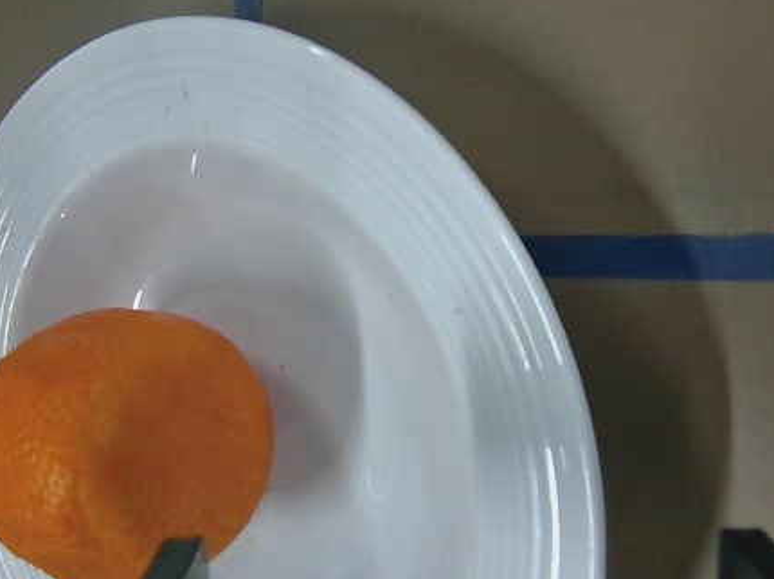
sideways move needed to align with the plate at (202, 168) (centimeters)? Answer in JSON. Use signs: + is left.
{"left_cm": 6.2}
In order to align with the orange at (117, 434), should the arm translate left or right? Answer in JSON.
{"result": "left"}
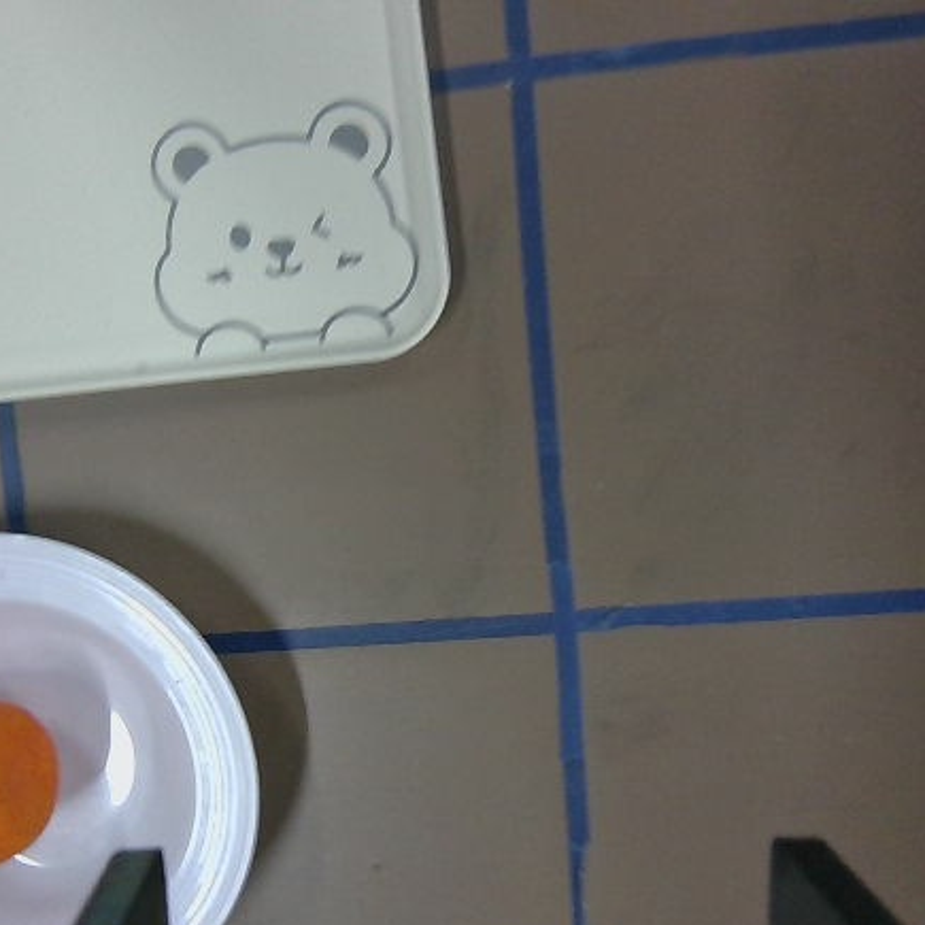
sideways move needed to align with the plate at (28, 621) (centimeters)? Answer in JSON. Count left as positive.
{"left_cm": 17.5}
